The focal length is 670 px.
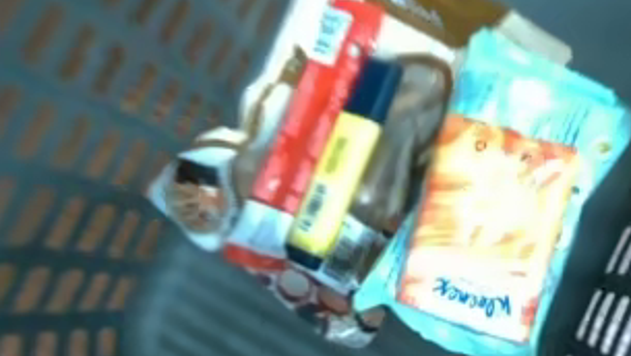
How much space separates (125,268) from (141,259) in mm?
12

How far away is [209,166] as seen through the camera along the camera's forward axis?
38.5 cm

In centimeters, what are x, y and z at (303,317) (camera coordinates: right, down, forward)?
(-0.6, 7.7, 37.5)

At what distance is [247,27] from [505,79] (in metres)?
0.16

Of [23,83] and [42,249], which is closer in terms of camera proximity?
[23,83]

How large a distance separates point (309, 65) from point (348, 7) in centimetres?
4.0

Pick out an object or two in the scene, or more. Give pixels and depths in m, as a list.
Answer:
- red box (311,102): 0.368 m
- yellow tube (340,164): 0.356 m
- orange tissue pack (485,228): 0.262 m

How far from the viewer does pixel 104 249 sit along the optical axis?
362mm

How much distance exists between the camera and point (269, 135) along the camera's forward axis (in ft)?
1.24

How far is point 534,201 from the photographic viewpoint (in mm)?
260

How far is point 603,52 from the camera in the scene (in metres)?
0.37

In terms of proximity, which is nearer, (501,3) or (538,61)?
(538,61)

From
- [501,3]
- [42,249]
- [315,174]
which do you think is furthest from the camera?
[501,3]

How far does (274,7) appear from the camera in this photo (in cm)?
39.3

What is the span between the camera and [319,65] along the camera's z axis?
37.2cm

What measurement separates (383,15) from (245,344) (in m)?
0.20

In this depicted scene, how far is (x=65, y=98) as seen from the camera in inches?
11.62

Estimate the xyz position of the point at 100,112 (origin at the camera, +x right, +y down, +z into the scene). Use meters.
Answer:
(-0.096, -0.030, 0.317)
